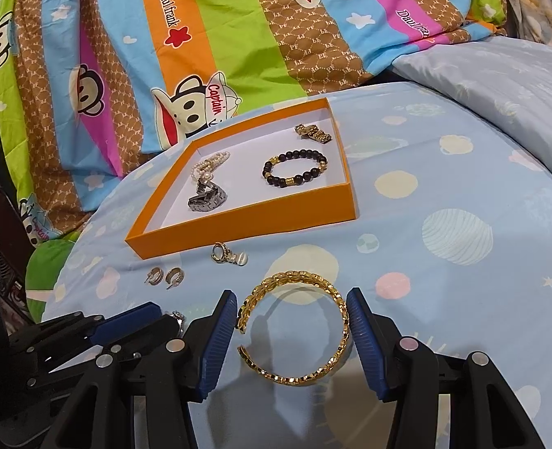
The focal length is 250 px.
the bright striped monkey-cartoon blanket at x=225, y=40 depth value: 0.473 m
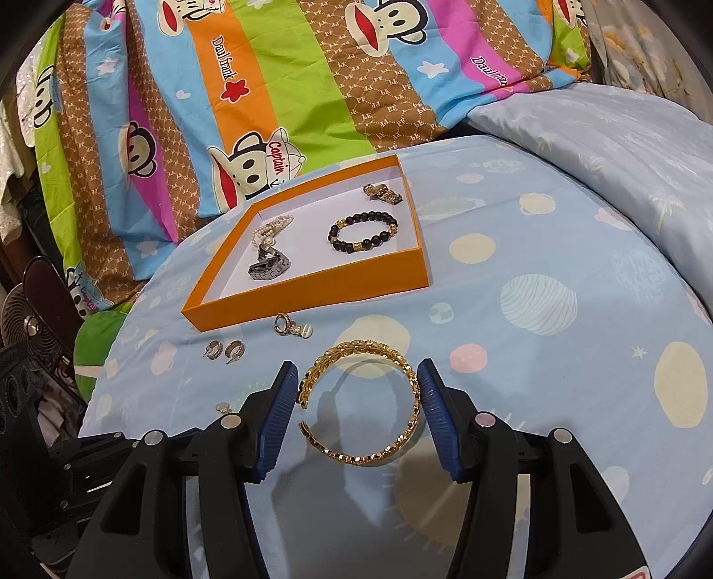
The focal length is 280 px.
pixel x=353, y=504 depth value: 0.101 m
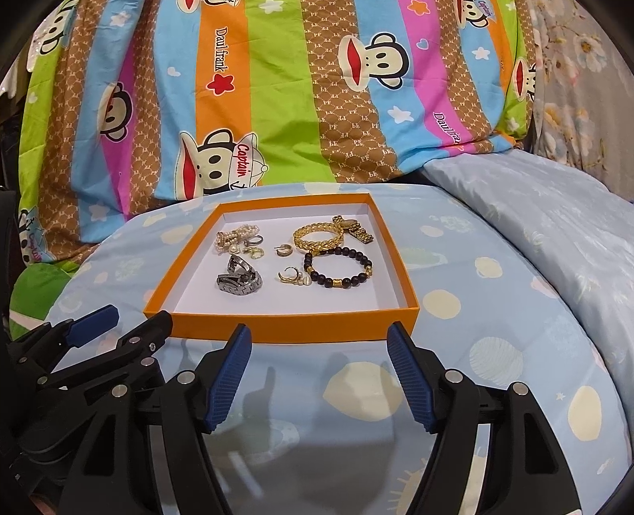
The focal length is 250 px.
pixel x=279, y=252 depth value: 0.262 m
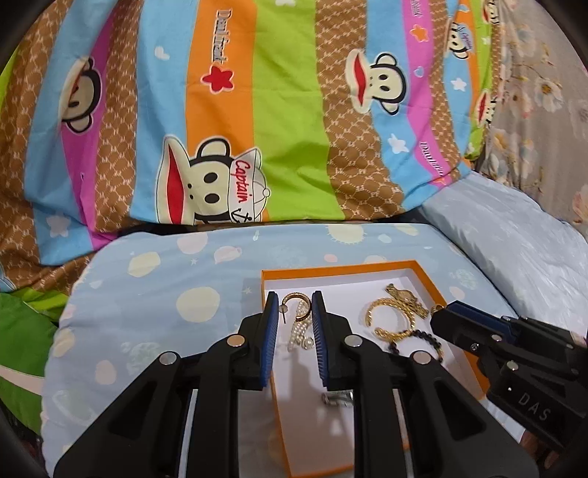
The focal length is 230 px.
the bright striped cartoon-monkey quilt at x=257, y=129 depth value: 0.391 m
